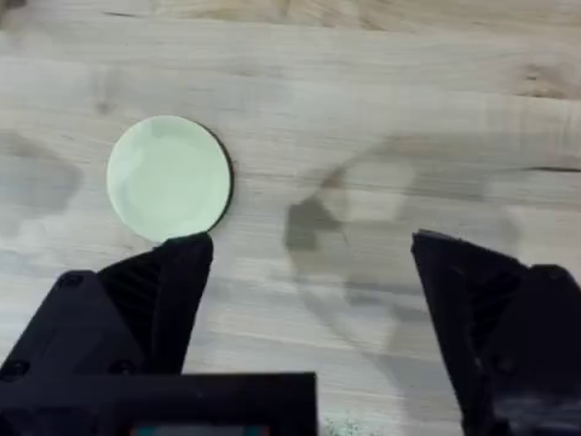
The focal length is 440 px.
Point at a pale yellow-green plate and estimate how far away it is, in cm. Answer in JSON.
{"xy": [171, 183], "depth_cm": 40.5}
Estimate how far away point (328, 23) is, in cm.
38.0
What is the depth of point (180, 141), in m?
0.401
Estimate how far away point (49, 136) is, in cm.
41.4
